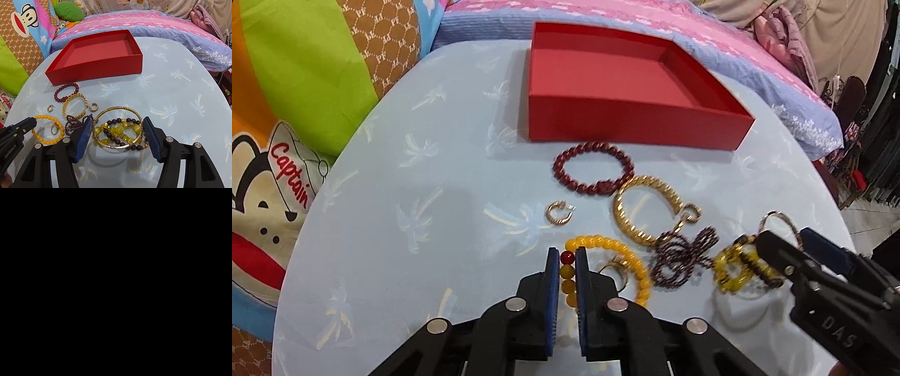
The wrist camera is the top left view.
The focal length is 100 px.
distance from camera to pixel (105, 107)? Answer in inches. It's 7.4 in away.
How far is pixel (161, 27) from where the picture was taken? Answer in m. Depth: 0.418 m.
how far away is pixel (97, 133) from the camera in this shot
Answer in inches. Looks like 6.0 in.
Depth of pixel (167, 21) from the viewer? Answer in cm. Its depth is about 57.6 cm.
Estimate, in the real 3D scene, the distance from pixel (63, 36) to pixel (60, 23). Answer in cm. My estimate is 36.1 cm.
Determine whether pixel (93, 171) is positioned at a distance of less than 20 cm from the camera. yes
